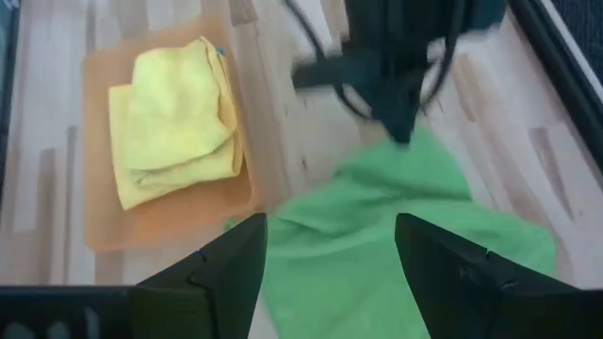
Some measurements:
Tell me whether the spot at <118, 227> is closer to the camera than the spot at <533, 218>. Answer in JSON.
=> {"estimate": false}
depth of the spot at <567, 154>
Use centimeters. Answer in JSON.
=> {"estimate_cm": 32.5}
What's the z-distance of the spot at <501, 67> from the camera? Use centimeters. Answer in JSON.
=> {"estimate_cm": 36.5}
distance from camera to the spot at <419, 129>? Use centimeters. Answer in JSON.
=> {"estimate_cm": 35.7}
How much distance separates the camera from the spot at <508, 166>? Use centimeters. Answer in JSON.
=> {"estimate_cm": 33.2}
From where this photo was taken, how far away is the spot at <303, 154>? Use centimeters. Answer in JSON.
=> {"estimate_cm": 37.1}
